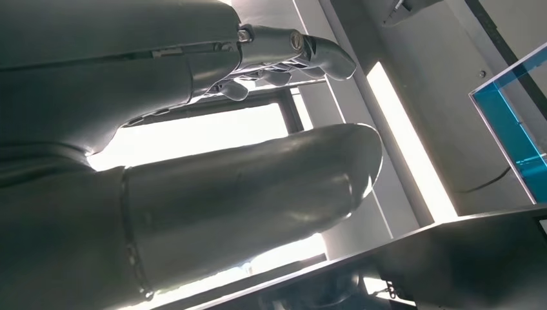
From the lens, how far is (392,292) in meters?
0.41
